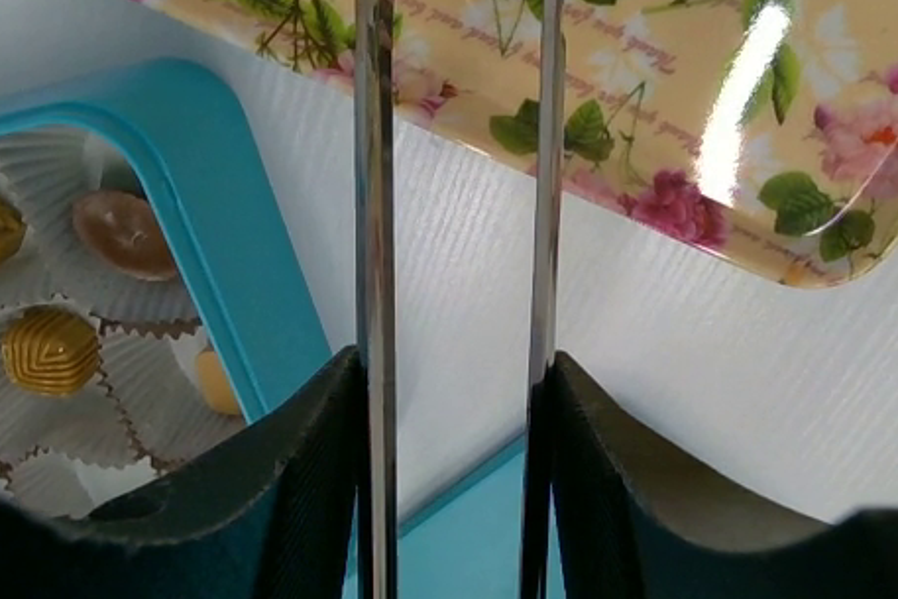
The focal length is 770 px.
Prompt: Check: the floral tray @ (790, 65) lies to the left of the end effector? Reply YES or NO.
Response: NO

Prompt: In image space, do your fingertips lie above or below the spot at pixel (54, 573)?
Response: above

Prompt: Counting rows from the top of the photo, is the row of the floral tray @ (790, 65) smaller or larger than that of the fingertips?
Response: smaller

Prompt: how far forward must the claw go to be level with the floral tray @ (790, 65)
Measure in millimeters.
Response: ~95 mm

